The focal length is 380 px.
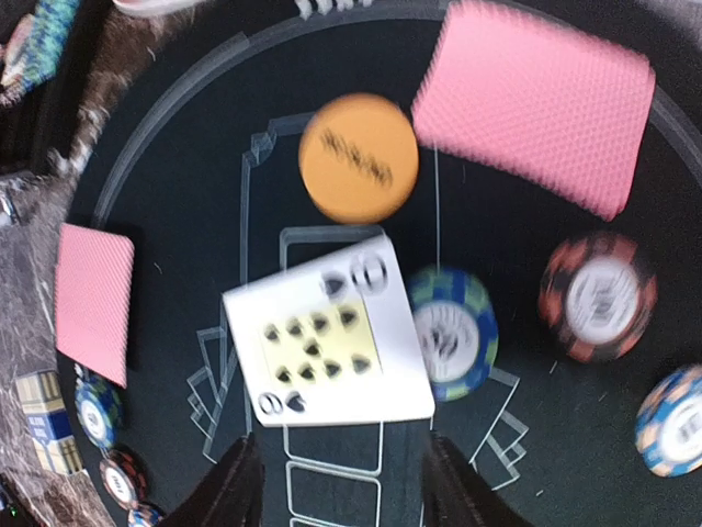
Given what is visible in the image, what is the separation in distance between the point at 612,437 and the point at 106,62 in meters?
0.379

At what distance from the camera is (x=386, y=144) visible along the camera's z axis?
14.0 cm

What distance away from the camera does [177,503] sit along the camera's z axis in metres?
0.190

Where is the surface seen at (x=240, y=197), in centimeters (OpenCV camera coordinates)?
(-4.6, -3.1, 16.8)

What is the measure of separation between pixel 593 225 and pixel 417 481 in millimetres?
123

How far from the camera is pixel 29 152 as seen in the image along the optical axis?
231 millimetres

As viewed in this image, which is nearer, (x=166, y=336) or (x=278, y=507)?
(x=278, y=507)

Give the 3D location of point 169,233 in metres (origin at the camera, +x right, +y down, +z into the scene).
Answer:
(-0.091, -0.016, 0.185)

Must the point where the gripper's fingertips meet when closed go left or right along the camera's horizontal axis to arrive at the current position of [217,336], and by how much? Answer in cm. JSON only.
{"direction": "left", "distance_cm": 6.0}

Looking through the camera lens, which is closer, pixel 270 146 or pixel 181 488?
pixel 270 146

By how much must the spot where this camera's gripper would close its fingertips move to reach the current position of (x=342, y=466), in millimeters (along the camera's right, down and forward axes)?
(1, 37, 57)

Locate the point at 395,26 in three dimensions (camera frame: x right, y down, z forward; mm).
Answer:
(24, -104, 141)

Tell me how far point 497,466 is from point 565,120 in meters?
0.137

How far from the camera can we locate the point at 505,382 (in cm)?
12.7

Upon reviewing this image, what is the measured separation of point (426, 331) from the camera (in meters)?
0.125

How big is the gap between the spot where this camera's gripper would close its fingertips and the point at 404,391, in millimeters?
41

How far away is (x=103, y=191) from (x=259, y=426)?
0.176 metres

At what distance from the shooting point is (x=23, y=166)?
210mm

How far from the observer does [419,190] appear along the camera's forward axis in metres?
0.139

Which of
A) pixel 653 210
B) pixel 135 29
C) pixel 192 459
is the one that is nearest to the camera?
pixel 653 210

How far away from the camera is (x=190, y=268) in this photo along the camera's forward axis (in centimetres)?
17.9

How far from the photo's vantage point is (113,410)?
0.197 m

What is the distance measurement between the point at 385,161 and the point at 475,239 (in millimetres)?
45

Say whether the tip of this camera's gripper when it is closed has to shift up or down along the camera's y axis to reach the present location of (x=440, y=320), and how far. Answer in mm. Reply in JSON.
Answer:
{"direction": "up", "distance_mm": 33}

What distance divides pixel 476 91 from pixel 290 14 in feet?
0.335

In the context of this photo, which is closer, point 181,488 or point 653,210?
point 653,210

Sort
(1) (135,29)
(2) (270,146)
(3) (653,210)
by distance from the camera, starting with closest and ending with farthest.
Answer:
(3) (653,210) → (2) (270,146) → (1) (135,29)
